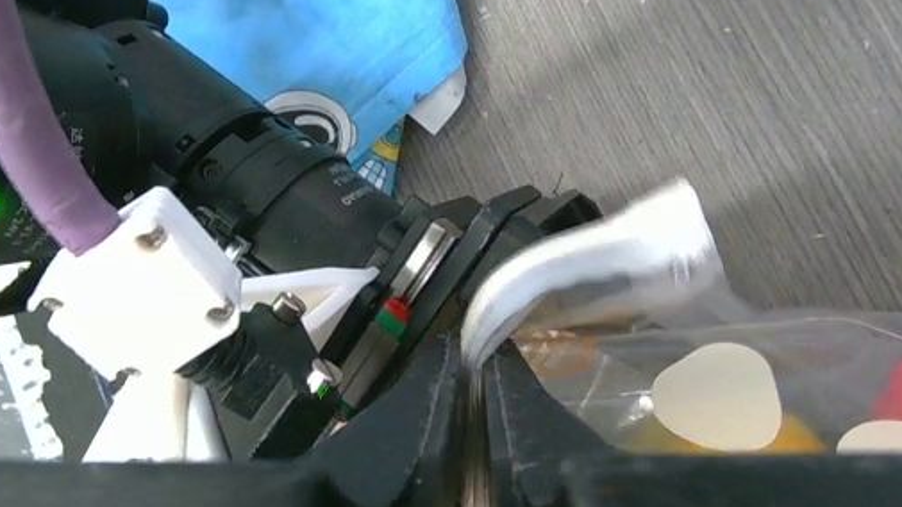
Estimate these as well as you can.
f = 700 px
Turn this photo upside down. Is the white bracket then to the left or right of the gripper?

right

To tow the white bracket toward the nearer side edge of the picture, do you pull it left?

yes

